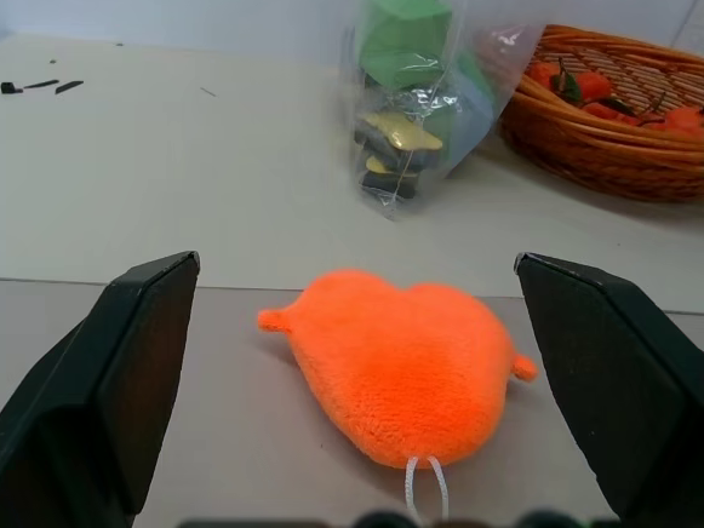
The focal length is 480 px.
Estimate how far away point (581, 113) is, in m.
0.331
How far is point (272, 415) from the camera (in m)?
0.173
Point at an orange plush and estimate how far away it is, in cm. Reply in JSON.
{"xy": [402, 363], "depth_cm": 16.7}
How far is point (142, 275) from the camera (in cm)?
8.1
